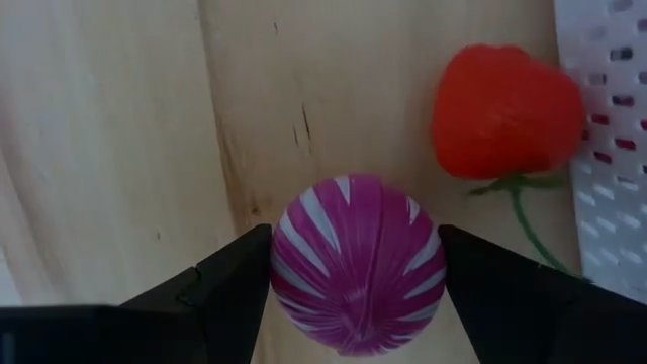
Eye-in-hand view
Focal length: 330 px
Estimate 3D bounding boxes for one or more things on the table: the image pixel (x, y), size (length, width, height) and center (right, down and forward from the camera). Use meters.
- red artificial flower: [502, 111]; [0.040, 0.035, 0.030]; [0.052, -0.022, 0.097] m

